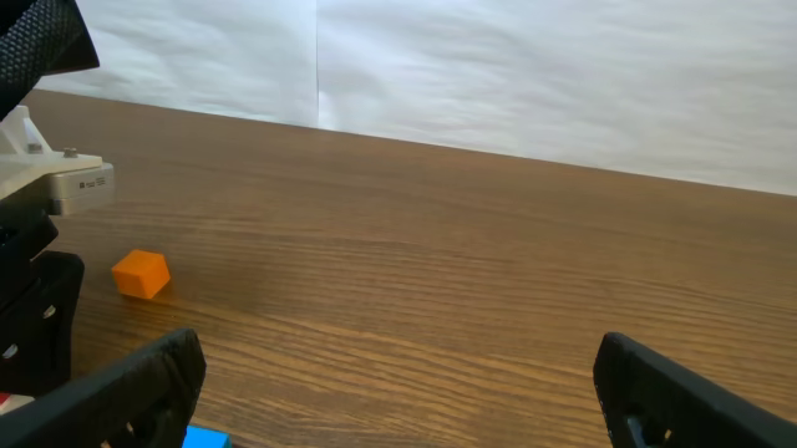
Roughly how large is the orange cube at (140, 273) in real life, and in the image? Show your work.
Physical span ≈ 3.8 cm
Endpoints: (136, 298), (145, 251)
Apparent span = √((145 − 136)² + (298 − 251)²) = 48 px
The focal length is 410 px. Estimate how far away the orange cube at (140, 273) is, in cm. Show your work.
Distance = focal length × physical span ÷ apparent span = 410 × 3.8 ÷ 48 = 32.5 cm
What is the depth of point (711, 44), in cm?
50.4
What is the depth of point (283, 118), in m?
0.653
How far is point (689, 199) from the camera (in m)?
0.551
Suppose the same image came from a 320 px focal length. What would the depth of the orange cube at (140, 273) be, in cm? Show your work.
Distance = focal length × physical span ÷ apparent span = 320 × 3.8 ÷ 48 = 25.3 cm
